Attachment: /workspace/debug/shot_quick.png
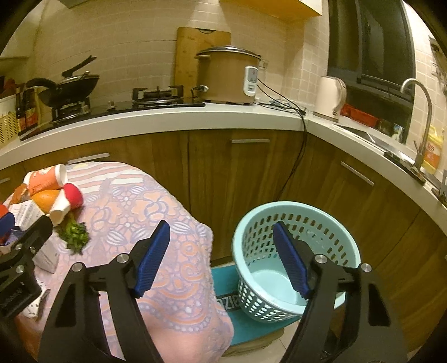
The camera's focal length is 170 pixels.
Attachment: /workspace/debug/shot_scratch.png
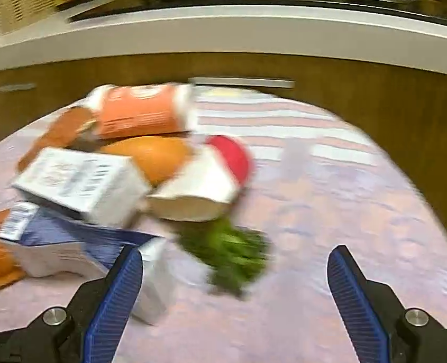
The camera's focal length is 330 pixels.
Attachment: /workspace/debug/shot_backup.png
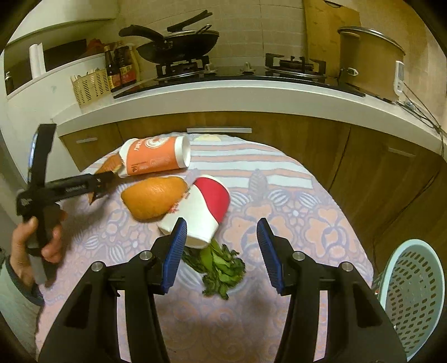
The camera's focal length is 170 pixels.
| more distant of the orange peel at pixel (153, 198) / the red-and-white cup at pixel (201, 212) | the orange peel |
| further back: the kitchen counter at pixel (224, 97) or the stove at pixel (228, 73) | the stove |
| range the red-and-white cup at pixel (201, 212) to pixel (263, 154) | 177 mm |
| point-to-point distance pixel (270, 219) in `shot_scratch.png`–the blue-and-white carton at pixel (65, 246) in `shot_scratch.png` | 157 mm |
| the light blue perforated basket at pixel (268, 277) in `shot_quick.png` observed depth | 449 mm |
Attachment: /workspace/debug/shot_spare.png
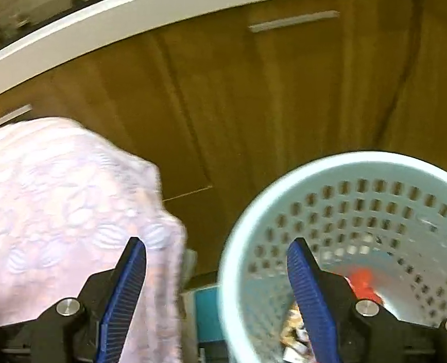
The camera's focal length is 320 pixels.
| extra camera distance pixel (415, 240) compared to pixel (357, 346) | 263 mm |
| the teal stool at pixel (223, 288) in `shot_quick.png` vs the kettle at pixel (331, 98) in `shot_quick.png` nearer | the teal stool |
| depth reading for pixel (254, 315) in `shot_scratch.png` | 200 mm |
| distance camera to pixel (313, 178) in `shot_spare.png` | 313 mm |
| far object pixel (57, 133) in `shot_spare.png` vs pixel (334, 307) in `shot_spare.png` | pixel (57, 133) in `shot_spare.png` |
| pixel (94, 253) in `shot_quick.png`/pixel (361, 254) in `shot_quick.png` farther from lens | pixel (361, 254) in `shot_quick.png` |
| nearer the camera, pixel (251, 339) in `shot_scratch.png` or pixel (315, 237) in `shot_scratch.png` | pixel (251, 339) in `shot_scratch.png` |
